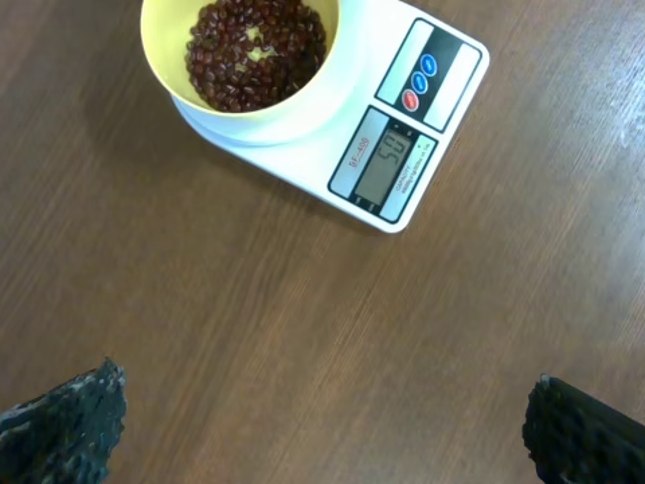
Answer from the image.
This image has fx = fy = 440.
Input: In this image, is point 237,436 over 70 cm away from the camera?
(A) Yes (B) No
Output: B
